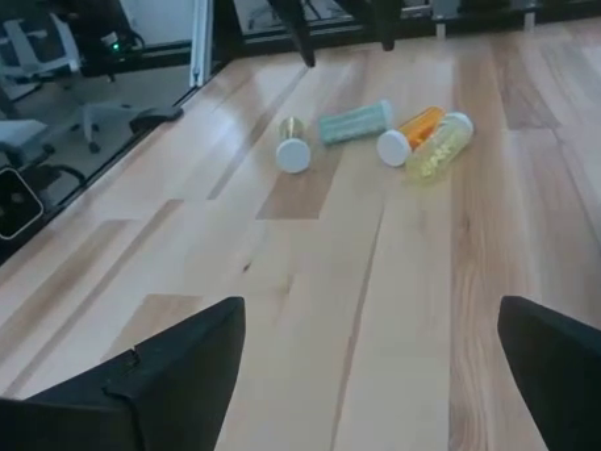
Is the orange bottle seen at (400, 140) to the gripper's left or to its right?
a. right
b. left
a
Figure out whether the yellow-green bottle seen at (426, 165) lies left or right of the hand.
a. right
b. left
a
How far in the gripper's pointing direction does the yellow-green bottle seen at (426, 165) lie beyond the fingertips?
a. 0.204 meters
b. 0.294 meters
a
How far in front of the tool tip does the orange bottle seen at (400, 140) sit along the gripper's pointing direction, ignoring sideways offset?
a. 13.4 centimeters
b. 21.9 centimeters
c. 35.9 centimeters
b
